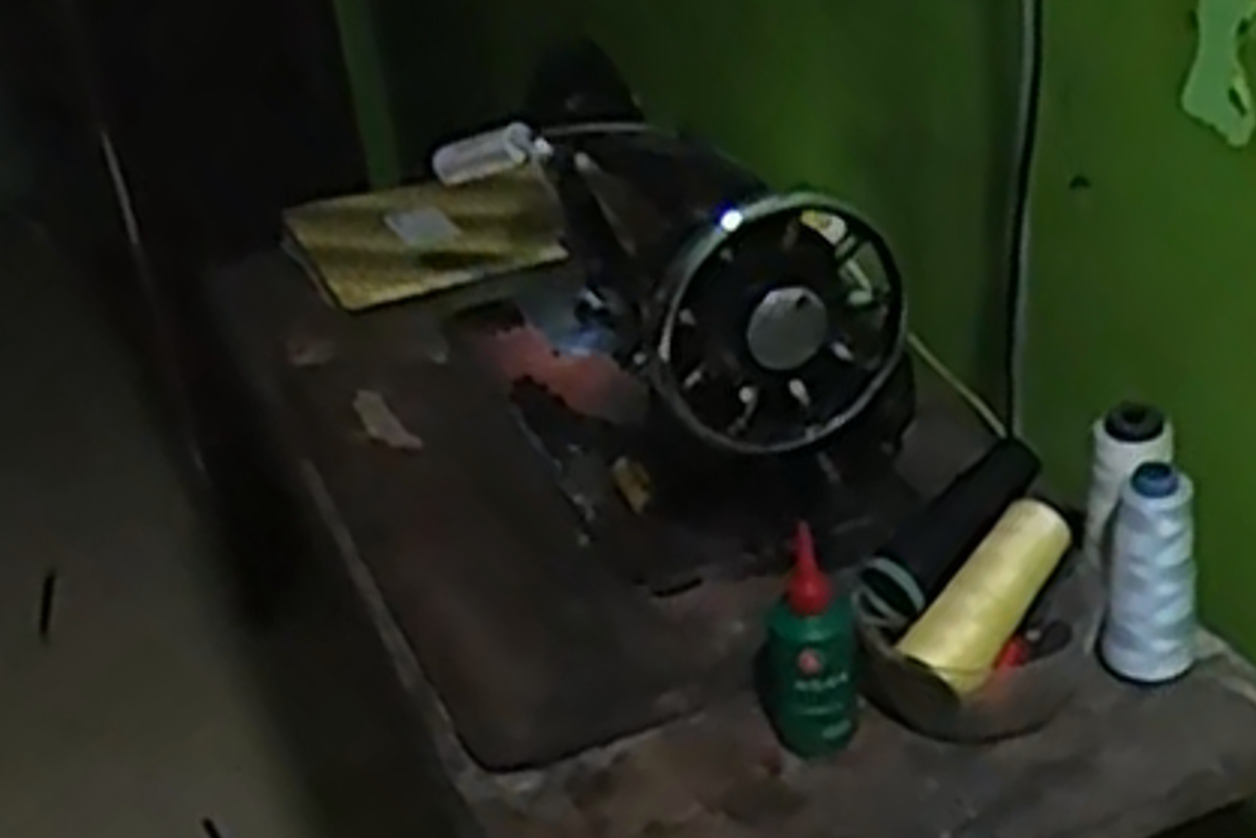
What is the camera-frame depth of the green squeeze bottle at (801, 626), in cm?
88.1
